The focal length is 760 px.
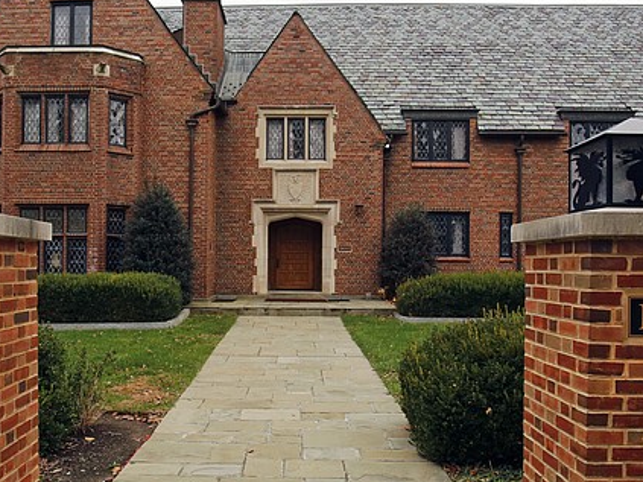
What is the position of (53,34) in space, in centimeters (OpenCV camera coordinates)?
(-710, -547, 1993)

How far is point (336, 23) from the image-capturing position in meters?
26.0

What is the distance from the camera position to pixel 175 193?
19.8 metres

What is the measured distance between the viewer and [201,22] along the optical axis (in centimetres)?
2112

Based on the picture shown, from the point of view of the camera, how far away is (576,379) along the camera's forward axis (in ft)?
11.0

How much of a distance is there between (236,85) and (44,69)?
5733mm

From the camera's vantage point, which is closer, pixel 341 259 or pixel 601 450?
pixel 601 450

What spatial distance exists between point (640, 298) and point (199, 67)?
18658 millimetres

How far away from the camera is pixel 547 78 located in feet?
78.8

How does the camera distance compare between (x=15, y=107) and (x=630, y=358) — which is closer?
(x=630, y=358)

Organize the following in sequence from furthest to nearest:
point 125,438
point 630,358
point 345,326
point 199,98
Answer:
point 199,98
point 345,326
point 125,438
point 630,358

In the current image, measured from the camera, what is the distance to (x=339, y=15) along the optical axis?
2646 centimetres

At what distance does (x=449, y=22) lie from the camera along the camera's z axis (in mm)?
26230

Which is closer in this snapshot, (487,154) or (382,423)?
(382,423)

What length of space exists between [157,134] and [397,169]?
272 inches

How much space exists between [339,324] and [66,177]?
7.86 m

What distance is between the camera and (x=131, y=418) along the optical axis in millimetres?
7658

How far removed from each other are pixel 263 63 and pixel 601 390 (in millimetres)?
18903

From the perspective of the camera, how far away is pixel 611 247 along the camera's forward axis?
3.25 m

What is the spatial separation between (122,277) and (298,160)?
691 cm

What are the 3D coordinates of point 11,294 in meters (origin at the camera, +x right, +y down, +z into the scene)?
(-1.51, 0.26, 3.61)

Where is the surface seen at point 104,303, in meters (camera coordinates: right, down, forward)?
(-4.68, 1.34, 16.03)

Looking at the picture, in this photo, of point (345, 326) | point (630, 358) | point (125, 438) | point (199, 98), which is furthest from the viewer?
point (199, 98)
